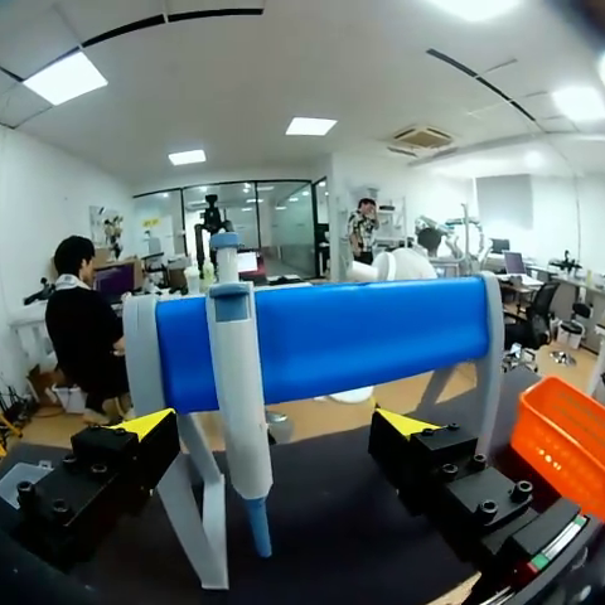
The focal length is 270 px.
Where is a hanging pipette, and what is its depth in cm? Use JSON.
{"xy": [236, 392], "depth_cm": 12.5}
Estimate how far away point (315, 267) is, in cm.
590.4
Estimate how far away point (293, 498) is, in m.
0.279
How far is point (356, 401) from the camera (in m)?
1.626
